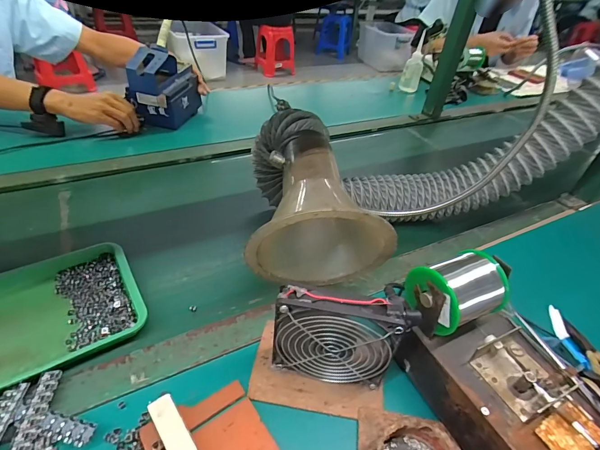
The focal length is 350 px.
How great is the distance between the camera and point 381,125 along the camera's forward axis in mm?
946

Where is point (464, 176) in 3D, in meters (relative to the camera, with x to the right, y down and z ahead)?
(0.275, -0.080, 0.582)

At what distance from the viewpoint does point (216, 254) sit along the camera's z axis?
0.541 metres

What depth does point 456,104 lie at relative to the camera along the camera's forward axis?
44.79 inches

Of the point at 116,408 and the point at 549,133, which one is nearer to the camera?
the point at 116,408

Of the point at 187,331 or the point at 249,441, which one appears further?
the point at 187,331

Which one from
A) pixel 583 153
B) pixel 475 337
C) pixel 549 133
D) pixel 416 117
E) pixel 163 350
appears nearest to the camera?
pixel 475 337

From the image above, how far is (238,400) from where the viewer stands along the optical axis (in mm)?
360

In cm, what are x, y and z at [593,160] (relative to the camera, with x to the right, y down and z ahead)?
(55.6, -12.2, 65.9)

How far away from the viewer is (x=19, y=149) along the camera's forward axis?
70.5 cm

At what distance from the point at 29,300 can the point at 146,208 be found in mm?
229

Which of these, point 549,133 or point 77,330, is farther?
point 549,133

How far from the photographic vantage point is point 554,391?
12.08 inches

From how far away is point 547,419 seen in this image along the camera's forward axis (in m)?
0.300

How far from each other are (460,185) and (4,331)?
2.169 feet

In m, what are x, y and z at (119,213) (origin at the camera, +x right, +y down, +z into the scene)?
(-0.309, -0.020, 0.595)

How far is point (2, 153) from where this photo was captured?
2.249ft

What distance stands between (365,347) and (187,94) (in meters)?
0.727

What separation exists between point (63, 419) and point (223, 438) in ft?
0.492

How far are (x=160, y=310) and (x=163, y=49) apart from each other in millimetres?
593

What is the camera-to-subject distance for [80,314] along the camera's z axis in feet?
1.395

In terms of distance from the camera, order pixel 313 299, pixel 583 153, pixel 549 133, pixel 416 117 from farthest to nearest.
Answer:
pixel 416 117 > pixel 583 153 > pixel 549 133 > pixel 313 299

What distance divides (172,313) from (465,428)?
1.157ft
